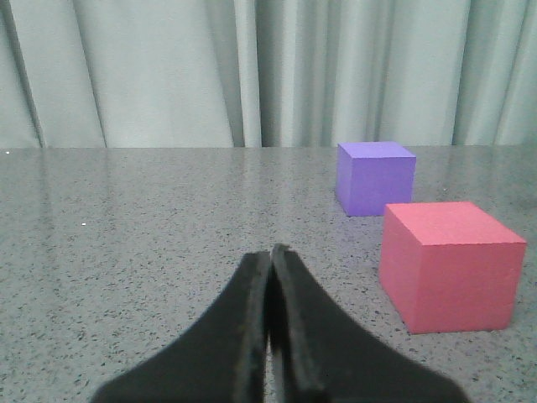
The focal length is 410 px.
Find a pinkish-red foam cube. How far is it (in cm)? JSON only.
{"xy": [450, 269], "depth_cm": 23.1}
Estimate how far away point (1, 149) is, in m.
0.637
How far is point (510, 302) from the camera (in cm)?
24.2
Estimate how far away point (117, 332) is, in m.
0.245
